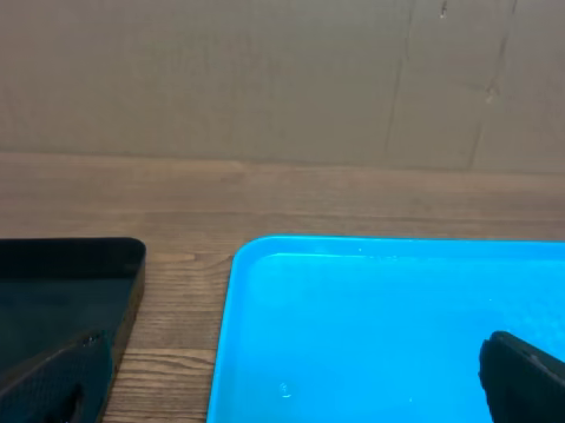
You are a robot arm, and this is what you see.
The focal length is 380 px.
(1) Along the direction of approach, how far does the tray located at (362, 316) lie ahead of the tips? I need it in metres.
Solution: 0.189 m.
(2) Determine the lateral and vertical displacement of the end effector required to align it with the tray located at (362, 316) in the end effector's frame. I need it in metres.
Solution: 0.057 m right, then 0.155 m down.
